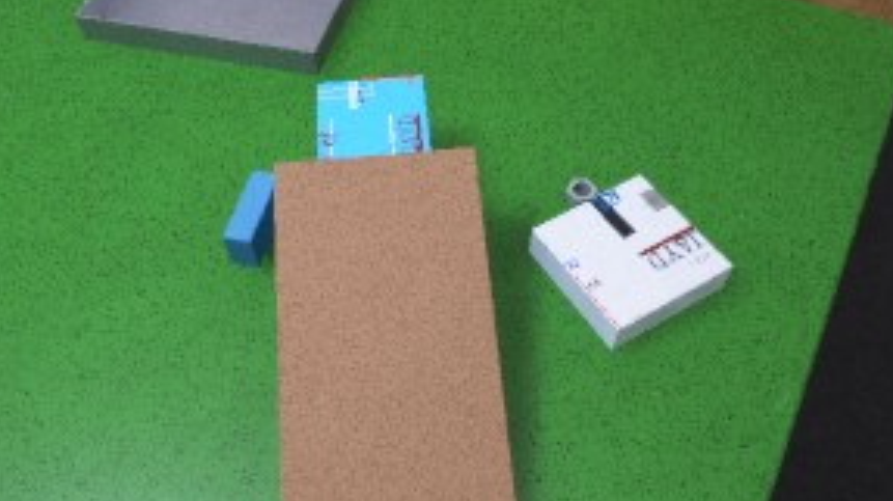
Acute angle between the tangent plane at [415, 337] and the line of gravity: 73 degrees
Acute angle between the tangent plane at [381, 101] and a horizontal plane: 0 degrees
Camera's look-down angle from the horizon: 55 degrees
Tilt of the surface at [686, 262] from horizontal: 0 degrees
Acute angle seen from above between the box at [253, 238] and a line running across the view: 78 degrees
